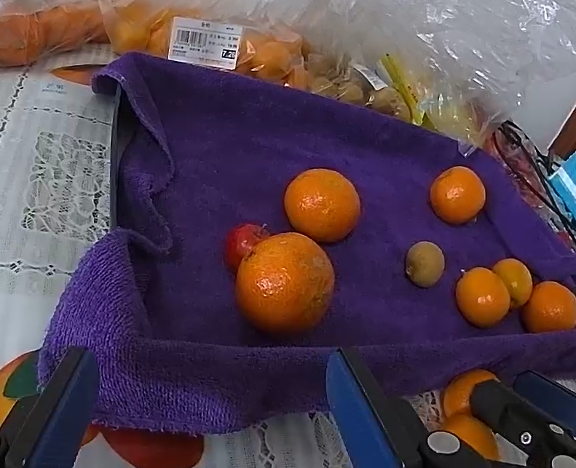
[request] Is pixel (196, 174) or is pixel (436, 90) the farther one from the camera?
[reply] pixel (436, 90)
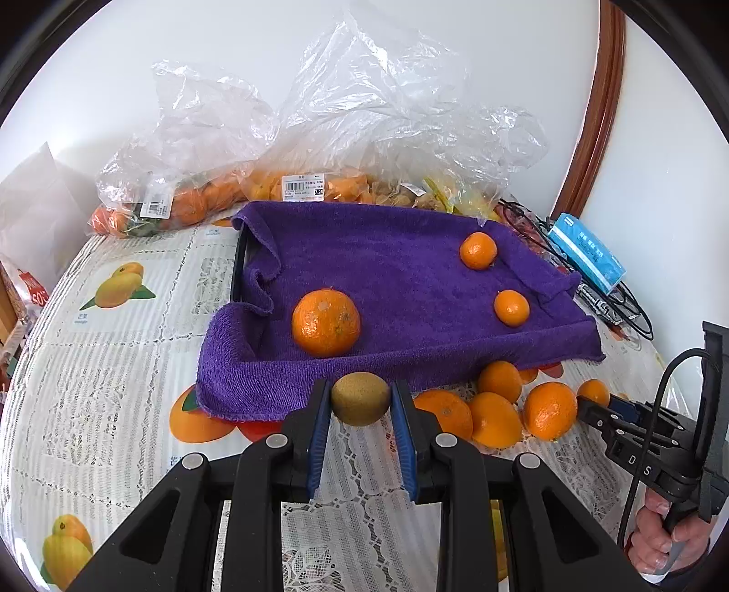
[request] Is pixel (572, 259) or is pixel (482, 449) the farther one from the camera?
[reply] pixel (572, 259)
